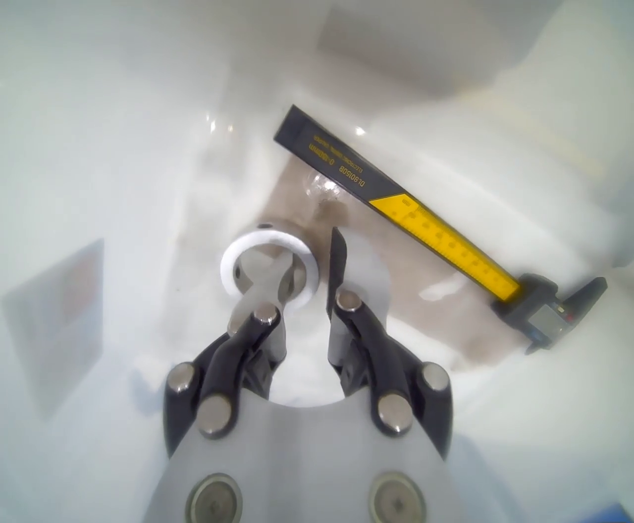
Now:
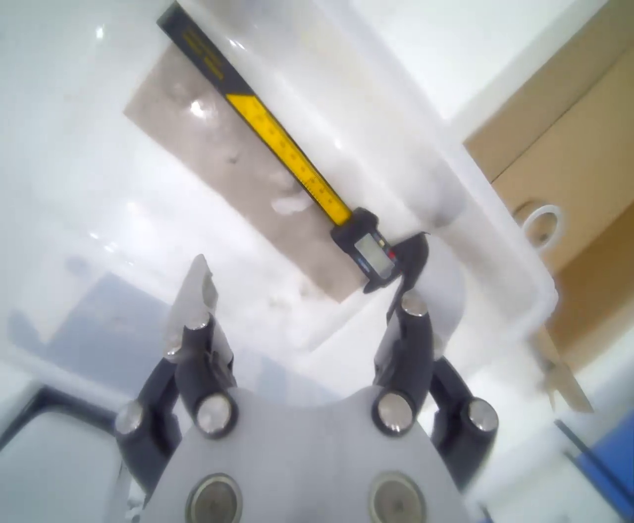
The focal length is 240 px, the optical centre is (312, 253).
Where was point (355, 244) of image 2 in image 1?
[529, 319]
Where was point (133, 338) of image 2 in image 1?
hidden
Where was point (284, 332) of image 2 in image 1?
hidden
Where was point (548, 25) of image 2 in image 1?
out of view
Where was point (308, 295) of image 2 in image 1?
[459, 369]
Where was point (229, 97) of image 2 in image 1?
[372, 202]
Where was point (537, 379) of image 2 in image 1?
out of view
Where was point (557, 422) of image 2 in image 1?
out of view
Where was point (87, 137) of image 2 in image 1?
[211, 275]
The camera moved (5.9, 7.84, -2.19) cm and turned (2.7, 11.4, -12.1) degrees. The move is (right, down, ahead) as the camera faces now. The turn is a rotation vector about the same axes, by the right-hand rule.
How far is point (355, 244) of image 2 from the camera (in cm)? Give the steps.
Same point in image 1: (529, 319)
Lens distortion: too large to triangulate
Depth by eye ≈ 18.2 cm
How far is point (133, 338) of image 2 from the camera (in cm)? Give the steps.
Same point in image 1: hidden, so can't triangulate
Depth by eye ≈ 21.5 cm
